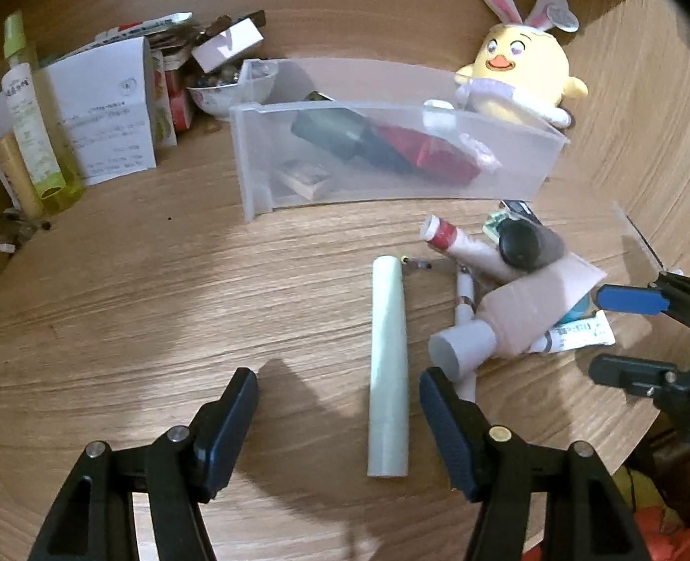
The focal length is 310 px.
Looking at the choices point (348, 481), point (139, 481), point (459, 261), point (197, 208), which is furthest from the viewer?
point (197, 208)

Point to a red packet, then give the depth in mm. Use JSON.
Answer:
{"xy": [419, 155], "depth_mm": 188}

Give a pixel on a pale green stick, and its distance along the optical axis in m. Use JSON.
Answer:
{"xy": [390, 367], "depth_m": 0.122}

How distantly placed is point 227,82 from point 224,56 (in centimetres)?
3.4

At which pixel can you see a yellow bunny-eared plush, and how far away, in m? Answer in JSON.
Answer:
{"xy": [519, 68], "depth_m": 0.277}

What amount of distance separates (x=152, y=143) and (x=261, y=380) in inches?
9.51

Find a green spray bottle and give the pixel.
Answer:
(31, 123)

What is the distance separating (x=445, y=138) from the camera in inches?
7.03

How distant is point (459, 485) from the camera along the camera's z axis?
0.064 metres

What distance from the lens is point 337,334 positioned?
0.476 ft

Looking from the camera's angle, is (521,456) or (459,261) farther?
(459,261)

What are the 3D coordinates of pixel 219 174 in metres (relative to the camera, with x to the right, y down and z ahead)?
(-0.103, -0.089, 0.229)

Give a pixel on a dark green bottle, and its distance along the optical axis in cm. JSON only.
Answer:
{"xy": [325, 133], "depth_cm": 16.0}

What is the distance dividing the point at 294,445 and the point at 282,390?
25mm

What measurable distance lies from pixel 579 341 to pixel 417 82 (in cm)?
29.5

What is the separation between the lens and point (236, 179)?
0.224m

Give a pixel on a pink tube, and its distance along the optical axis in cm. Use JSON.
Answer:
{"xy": [529, 307], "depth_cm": 13.2}

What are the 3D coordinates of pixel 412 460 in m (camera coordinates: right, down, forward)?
(0.028, 0.074, 0.108)

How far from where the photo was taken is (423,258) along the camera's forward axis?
0.600 ft

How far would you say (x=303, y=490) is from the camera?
9.8 centimetres

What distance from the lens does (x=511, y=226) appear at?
0.476 feet

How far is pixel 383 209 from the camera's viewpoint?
210 mm

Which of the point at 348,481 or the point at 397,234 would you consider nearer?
the point at 348,481
